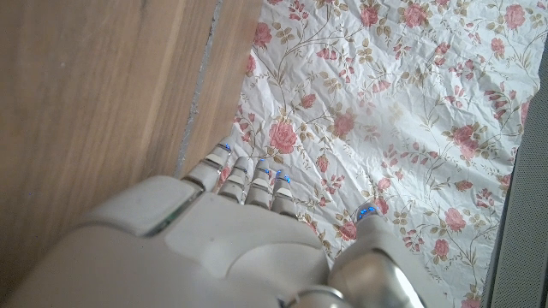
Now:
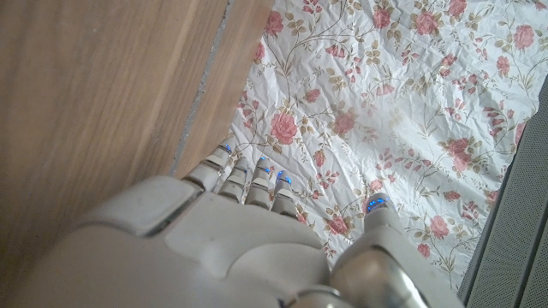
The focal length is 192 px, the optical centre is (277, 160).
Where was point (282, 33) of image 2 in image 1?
[271, 43]
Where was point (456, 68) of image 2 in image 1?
[451, 55]
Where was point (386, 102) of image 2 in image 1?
[384, 98]
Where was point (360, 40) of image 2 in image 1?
[350, 40]
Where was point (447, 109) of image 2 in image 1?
[447, 97]
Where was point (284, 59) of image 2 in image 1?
[276, 68]
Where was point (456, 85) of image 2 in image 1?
[453, 72]
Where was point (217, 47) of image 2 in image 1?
[206, 65]
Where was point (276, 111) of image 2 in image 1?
[274, 121]
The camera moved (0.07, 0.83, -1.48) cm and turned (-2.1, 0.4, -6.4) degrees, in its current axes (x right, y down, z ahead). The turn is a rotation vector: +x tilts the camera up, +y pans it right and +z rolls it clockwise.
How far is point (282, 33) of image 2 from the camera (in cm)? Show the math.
Match in image 1: (271, 43)
Lens distortion: small, but non-square pixels can throw off triangulation
Depth ≈ 52.1 cm
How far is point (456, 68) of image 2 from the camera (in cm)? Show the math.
Match in image 1: (451, 55)
Lens distortion: small, but non-square pixels can throw off triangulation
Depth ≈ 52.9 cm
